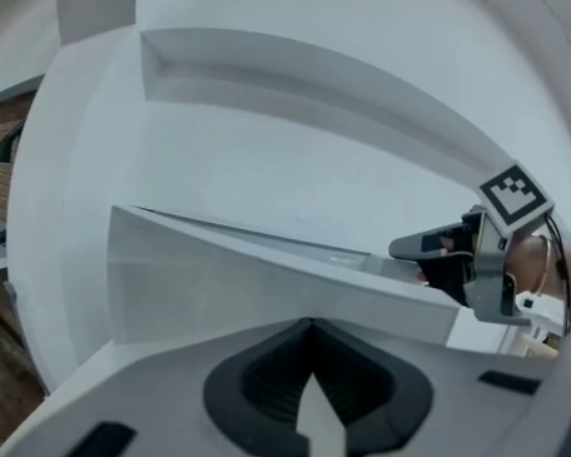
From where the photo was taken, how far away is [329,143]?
0.534m

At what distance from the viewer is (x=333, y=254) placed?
0.261 meters

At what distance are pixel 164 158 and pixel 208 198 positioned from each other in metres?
0.187

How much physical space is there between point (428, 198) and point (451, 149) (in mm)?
263

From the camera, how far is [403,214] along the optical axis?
56.6 centimetres

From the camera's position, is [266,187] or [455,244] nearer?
[455,244]

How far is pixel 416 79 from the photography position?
0.371m

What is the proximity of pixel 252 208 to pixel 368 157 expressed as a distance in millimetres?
398

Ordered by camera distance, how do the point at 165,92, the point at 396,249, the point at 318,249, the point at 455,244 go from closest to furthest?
the point at 455,244, the point at 396,249, the point at 318,249, the point at 165,92

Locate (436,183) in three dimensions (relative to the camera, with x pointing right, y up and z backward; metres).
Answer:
(0.566, 0.174, -0.569)

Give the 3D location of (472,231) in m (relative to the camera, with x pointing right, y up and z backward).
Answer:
(0.194, -0.003, -0.141)

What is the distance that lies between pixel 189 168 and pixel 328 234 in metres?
0.449

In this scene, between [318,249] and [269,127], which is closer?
[318,249]

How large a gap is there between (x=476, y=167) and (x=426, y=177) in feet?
1.158

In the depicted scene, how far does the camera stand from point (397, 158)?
0.552 m

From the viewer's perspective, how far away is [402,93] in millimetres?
420

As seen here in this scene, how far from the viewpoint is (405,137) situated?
21.61 inches

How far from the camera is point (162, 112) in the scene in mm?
492

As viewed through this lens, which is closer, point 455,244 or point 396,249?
point 455,244

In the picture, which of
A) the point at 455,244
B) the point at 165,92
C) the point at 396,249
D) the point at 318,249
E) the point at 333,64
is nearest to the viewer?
the point at 455,244

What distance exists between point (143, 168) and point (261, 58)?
0.469m

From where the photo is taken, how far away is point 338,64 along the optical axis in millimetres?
399

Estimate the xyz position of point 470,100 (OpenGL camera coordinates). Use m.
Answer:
(0.615, 0.450, -0.386)
